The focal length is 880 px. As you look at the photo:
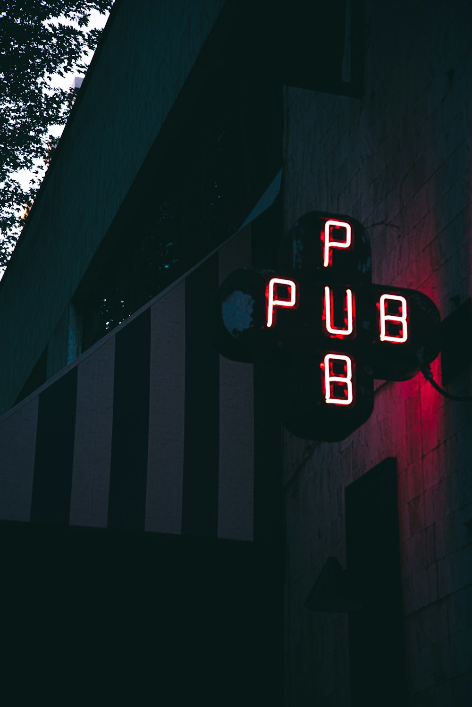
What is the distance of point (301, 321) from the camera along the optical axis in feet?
16.6

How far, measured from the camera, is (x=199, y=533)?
744cm

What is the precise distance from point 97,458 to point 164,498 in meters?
0.65

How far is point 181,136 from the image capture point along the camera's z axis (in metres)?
11.0

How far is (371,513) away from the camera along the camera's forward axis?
20.9 feet

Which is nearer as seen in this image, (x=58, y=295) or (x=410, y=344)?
(x=410, y=344)

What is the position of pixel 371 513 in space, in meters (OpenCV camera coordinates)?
(0.97, 1.15, 6.36)

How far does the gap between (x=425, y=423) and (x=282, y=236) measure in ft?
12.2

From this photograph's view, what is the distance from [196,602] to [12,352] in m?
10.4

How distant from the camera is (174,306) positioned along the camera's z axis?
806 centimetres

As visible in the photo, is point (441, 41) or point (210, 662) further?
point (210, 662)

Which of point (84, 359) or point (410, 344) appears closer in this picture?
point (410, 344)

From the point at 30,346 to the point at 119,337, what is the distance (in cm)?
863

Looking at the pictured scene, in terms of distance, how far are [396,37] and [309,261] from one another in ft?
7.46

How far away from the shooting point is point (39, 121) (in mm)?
20938

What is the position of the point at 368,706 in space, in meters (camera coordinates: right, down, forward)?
(0.88, 2.34, 5.86)

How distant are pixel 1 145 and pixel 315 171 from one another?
14.4 m

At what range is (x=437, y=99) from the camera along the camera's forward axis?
5.78 m

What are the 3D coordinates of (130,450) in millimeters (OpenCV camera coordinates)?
(-893, 818, 7453)

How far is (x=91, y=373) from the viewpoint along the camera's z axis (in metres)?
7.49

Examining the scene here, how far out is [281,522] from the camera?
8.12 m

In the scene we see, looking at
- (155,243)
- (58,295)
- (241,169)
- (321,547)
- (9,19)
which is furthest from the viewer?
(9,19)

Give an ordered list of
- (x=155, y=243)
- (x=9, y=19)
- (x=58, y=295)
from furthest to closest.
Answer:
1. (x=9, y=19)
2. (x=58, y=295)
3. (x=155, y=243)
